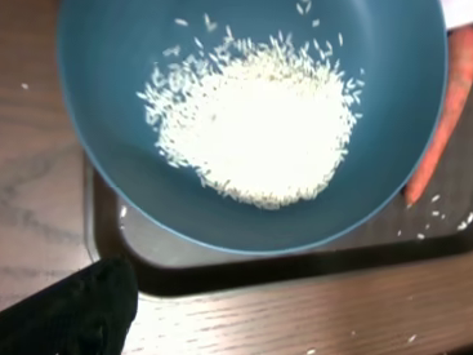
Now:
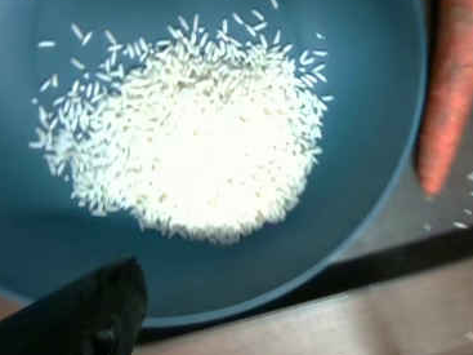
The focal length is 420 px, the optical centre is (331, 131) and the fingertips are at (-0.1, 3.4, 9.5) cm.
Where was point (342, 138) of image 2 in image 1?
[366, 146]
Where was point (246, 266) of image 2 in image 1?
[275, 227]
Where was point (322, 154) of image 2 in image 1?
[348, 155]
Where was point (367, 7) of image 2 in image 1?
[407, 57]
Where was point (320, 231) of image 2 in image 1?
[340, 212]
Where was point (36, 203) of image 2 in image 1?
[133, 141]
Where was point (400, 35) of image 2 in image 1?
[428, 78]
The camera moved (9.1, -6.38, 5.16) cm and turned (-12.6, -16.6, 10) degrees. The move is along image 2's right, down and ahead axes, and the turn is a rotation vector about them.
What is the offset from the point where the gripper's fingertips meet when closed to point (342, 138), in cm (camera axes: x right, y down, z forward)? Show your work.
Match in image 1: (366, 146)
Lens distortion: small
With the camera's turn undone = (366, 146) rotated by (12.6, 16.6, -10) degrees = (491, 32)
Parallax in x = 491 - 342 = 149 px
Pixels from centre = 491 - 331 = 160 px
Depth = (focal length * move right - pixels from centre * move ahead) / parallax = (420 * 9.1 - 160 * 5.16) / 149 = (3822 - 825.6) / 149 = 2996.4 / 149 = 20.1 cm
Right of the camera = (x - centre x) * depth / focal length = (342 - 331) * 20.1 / 420 = 0.5 cm
Down from the camera = (y - centre y) * depth / focal length = (138 - 131) * 20.1 / 420 = 0.3 cm
From the fingertips = (right, down, depth) - fingertips = (0.5, 0.3, 20.1) - (-0.1, 3.4, 9.5) = (0.6, -3.1, 10.6) cm
Between the fingers? no
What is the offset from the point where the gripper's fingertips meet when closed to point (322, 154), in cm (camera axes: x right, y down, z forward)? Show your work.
Match in image 1: (348, 155)
Lens distortion: small
With the camera's turn undone = (348, 155) rotated by (12.6, 16.6, -10) degrees = (472, 46)
Parallax in x = 472 - 322 = 150 px
Pixels from centre = 472 - 331 = 141 px
Depth = (focal length * move right - pixels from centre * move ahead) / parallax = (420 * 9.1 - 141 * 5.16) / 150 = (3822 - 727.56) / 150 = 3094.44 / 150 = 20.6 cm
Right of the camera = (x - centre x) * depth / focal length = (322 - 331) * 20.6 / 420 = -0.4 cm
Down from the camera = (y - centre y) * depth / focal length = (154 - 131) * 20.6 / 420 = 1.1 cm
From the fingertips = (right, down, depth) - fingertips = (-0.4, 1.1, 20.6) - (-0.1, 3.4, 9.5) = (-0.3, -2.3, 11.1) cm
Between the fingers? no
